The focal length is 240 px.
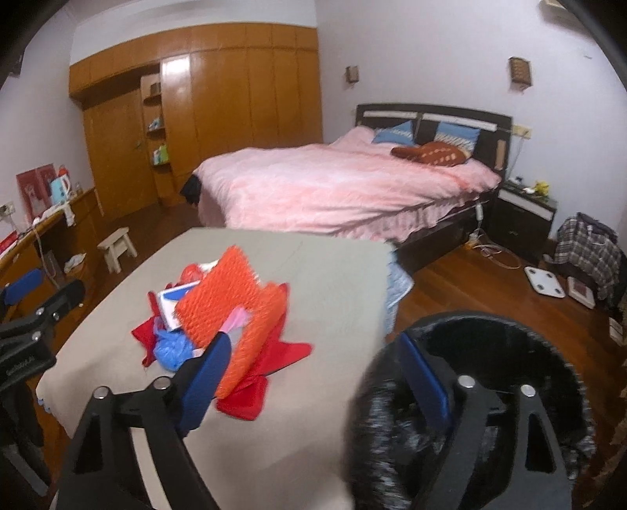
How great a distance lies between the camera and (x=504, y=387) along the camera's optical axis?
0.840 feet

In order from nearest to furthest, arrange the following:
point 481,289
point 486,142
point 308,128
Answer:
point 481,289
point 486,142
point 308,128

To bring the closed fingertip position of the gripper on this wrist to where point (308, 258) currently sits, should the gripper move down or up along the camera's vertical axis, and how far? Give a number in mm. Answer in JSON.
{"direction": "up", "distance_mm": 54}

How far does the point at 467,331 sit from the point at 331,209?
628 millimetres

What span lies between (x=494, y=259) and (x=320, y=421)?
166.2 cm

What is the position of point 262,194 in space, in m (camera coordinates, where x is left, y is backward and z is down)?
(0.179, -0.804, -0.256)

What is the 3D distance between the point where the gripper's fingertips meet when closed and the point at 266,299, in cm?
12.4

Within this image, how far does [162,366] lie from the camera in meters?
0.268

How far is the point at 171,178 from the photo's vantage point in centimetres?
273.3

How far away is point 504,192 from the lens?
4.166 feet

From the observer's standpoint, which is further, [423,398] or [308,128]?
[308,128]

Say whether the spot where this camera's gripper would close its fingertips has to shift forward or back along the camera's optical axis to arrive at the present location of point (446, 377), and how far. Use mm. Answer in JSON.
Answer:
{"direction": "back", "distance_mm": 58}

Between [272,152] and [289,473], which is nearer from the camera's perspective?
[289,473]

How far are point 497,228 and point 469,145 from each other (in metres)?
0.717

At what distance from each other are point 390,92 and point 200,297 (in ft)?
9.638

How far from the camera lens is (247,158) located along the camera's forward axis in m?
1.638

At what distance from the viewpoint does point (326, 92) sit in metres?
2.975

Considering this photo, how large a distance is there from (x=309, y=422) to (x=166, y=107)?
338.4cm

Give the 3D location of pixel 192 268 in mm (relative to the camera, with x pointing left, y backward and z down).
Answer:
(200, -363, 1)

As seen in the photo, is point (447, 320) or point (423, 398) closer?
point (423, 398)

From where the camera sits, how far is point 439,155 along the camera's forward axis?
54.66 inches

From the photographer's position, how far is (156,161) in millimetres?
2458

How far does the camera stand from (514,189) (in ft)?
3.949

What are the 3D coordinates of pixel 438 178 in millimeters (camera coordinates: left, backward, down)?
(-667, -1100, -477)

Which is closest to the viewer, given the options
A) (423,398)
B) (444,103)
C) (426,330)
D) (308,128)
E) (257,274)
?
(423,398)

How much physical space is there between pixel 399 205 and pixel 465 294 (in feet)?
1.952

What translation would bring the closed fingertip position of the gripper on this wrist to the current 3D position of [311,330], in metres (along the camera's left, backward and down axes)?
(0.005, -0.198, 0.050)
